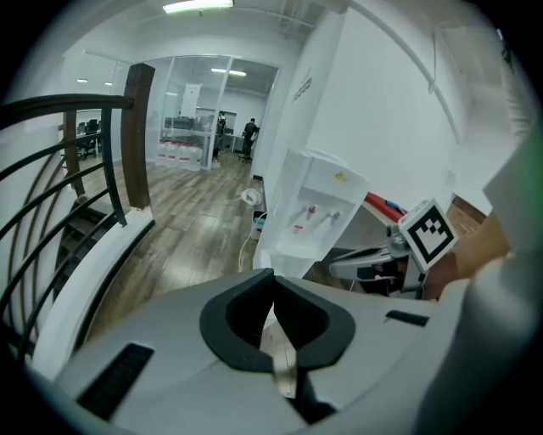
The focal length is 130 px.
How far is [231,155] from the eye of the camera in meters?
4.92

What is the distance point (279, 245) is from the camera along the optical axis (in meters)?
0.55

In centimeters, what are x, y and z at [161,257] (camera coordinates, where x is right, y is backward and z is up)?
(-80.7, -72.4, -33.1)

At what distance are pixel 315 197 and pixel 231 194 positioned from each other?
170.2 centimetres

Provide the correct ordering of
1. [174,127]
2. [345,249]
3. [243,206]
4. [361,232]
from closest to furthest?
[361,232], [345,249], [243,206], [174,127]

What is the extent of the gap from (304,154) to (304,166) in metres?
0.04

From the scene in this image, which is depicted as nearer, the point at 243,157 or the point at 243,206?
the point at 243,206

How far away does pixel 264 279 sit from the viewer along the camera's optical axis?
0.09m

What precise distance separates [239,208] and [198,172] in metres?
1.52

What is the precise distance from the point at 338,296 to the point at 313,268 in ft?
3.79

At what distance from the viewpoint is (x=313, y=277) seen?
98.3 centimetres

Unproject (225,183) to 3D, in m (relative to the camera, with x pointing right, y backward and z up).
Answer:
(-0.862, -2.209, 0.520)

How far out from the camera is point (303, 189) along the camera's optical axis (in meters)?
0.41

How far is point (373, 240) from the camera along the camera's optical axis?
1.23 meters

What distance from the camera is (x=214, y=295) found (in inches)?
2.21

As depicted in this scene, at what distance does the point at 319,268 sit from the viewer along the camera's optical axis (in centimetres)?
109.1

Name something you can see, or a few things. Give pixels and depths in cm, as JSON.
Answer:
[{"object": "dispenser", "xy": [319, 212], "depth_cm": 48.6}]

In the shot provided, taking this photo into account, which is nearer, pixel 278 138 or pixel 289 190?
pixel 289 190
